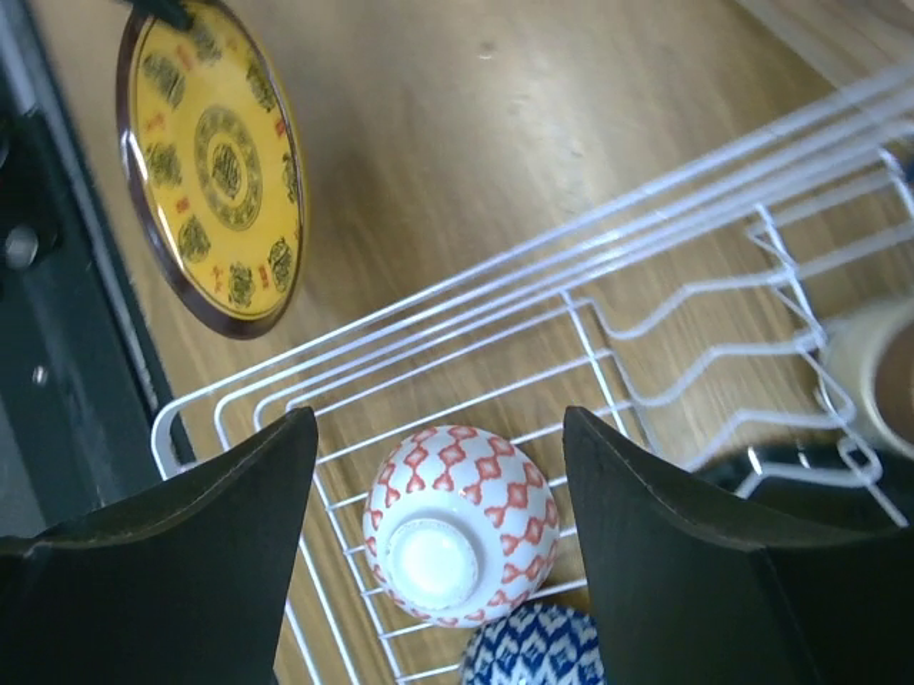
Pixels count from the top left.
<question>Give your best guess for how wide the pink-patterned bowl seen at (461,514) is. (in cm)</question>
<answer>10.3cm</answer>
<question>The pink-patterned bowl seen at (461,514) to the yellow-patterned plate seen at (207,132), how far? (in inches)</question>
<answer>8.8in</answer>
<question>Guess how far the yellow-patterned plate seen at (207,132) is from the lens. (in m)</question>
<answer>0.264m</answer>
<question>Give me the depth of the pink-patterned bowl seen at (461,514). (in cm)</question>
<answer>28.1cm</answer>
